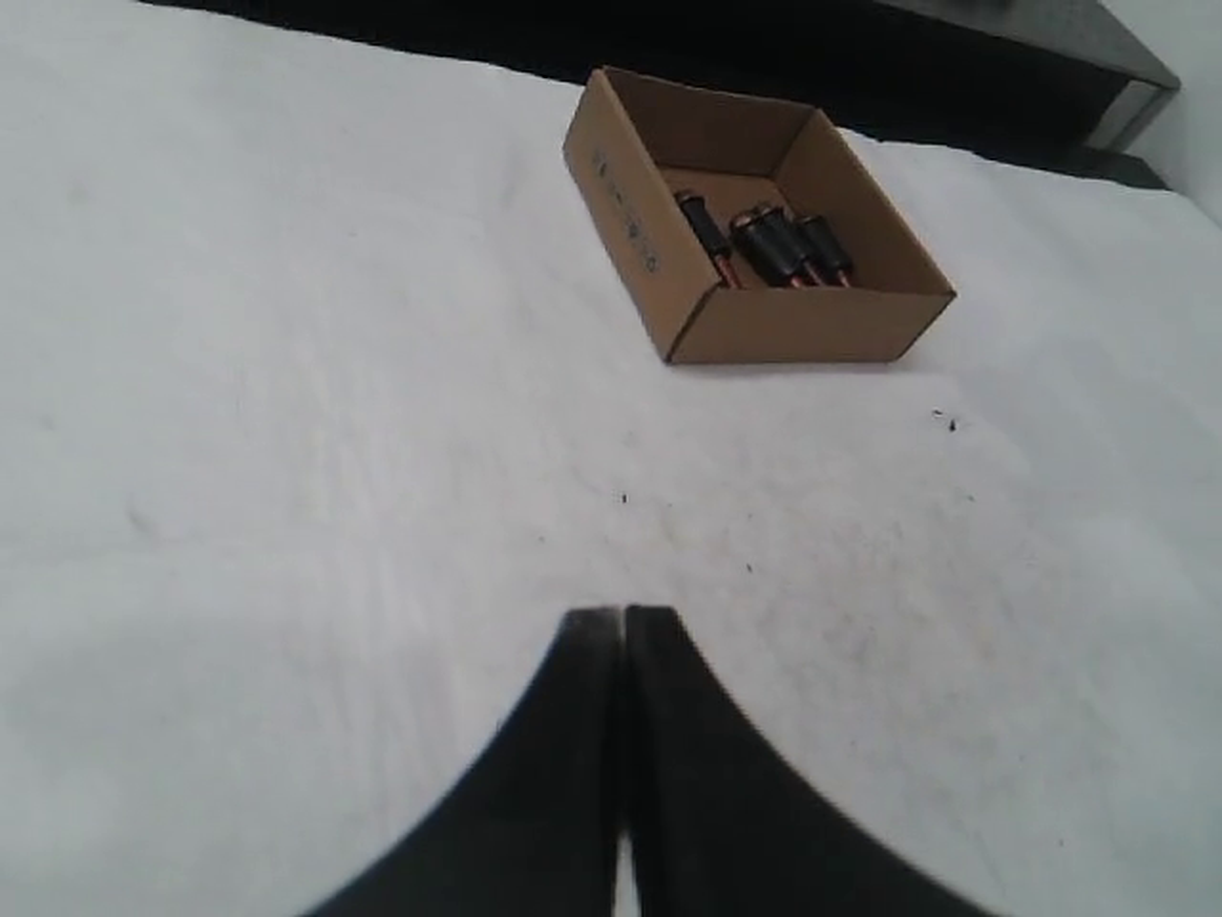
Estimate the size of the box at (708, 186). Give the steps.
Actual size: about 18.0 cm
Opposite edges: (623, 69), (835, 361)
Size in the image = sqrt((835 - 623)^2 + (361 - 69)^2) = 361 px
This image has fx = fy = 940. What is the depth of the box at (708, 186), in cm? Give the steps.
Depth = focal length * actual size / size in the image = 940 * 18.0 / 361 = 46.9 cm
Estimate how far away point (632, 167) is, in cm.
43.7
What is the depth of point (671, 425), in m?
0.396
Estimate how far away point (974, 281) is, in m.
0.579
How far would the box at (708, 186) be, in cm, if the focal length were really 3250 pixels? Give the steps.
Depth = focal length * actual size / size in the image = 3250 * 18.0 / 361 = 162.0 cm
